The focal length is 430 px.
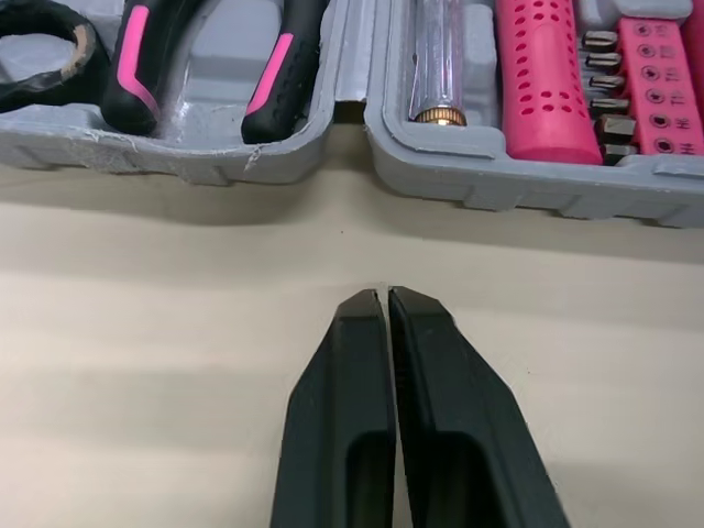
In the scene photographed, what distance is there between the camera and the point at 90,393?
99 mm

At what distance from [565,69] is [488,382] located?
8.7 centimetres

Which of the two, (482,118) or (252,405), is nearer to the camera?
(252,405)

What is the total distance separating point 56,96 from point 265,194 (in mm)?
57

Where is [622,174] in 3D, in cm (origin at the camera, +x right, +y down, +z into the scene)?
(6.1, -2.0, 9.7)

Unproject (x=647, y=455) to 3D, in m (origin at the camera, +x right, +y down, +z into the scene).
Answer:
(0.063, 0.041, 0.092)

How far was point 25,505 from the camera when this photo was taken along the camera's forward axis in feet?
0.298

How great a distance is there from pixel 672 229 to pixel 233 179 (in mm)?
115

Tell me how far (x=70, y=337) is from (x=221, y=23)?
0.312 feet

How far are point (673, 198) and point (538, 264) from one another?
0.032 metres

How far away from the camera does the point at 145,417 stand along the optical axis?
3.82 inches

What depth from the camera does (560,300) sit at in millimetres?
106

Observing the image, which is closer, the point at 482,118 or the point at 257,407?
the point at 257,407

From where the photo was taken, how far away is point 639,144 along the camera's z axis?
107 millimetres

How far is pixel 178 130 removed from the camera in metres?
0.113

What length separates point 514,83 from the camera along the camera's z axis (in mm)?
113

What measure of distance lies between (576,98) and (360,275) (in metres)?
0.070

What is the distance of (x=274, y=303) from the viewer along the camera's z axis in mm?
106

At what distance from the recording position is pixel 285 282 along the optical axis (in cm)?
10.8

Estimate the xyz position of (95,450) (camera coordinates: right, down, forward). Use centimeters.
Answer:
(-5.6, 4.1, 9.5)
